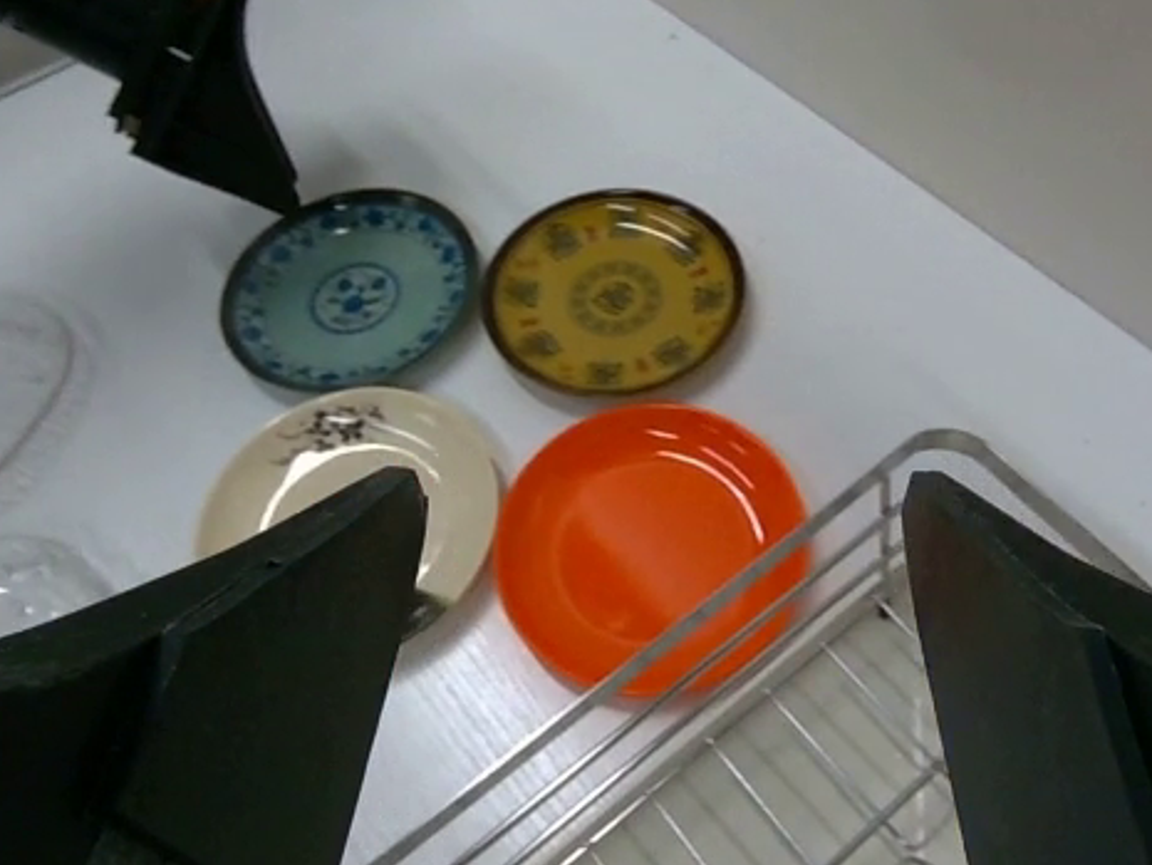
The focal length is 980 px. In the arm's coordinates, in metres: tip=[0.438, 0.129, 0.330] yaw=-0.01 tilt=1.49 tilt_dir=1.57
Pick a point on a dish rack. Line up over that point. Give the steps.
Dish rack: pixel (761, 821)
Going straight down, the gripper lands at: (707, 843)
Offset right in the image: about 0.022 m
Offset up in the image: about 0.007 m
Image right, in the arm's axes = (cos(yaw), sin(yaw)) = (cos(-0.01), sin(-0.01)) = (1.000, -0.010)
Image up, in the arm's axes = (-sin(yaw), cos(yaw)) = (0.010, 1.000)
Move = offset right * image right + offset up * image up = 0.022 * (1.000, -0.010) + 0.007 * (0.010, 1.000) = (0.022, 0.007) m
Goal = tip + move = (0.438, 0.129) + (0.022, 0.007) = (0.460, 0.136) m
Distance to move = sqrt(0.022^2 + 0.007^2) = 0.023 m
Lined up to begin with (within 0.02 m)? 0.023 >= 0.02, so no
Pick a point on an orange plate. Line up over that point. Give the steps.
Orange plate: pixel (652, 499)
Going straight down, the gripper lands at: (707, 843)
Offset right in the image: about -0.028 m
Offset up in the image: about 0.160 m
Image right, in the arm's axes = (cos(yaw), sin(yaw)) = (cos(-0.01), sin(-0.01)) = (1.000, -0.010)
Image up, in the arm's axes = (-sin(yaw), cos(yaw)) = (0.010, 1.000)
Move = offset right * image right + offset up * image up = -0.028 * (1.000, -0.010) + 0.160 * (0.010, 1.000) = (-0.026, 0.160) m
Goal = tip + move = (0.438, 0.129) + (-0.026, 0.160) = (0.412, 0.289) m
Distance to move = sqrt((-0.026)^2 + 0.160^2) = 0.162 m
Lined up to begin with (within 0.02 m)? 0.162 >= 0.02, so no
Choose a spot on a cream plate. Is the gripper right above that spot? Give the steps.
Cream plate: pixel (338, 437)
Going straight down, the gripper lands at: (707, 843)
Offset right in the image: about -0.200 m
Offset up in the image: about 0.201 m
Image right, in the arm's axes = (cos(yaw), sin(yaw)) = (cos(-0.01), sin(-0.01)) = (1.000, -0.010)
Image up, in the arm's axes = (-sin(yaw), cos(yaw)) = (0.010, 1.000)
Move = offset right * image right + offset up * image up = -0.200 * (1.000, -0.010) + 0.201 * (0.010, 1.000) = (-0.198, 0.203) m
Goal = tip + move = (0.438, 0.129) + (-0.198, 0.203) = (0.240, 0.332) m
Distance to move = sqrt((-0.198)^2 + 0.203^2) = 0.284 m
Lined up (within 0.02 m)? 0.284 >= 0.02, so no
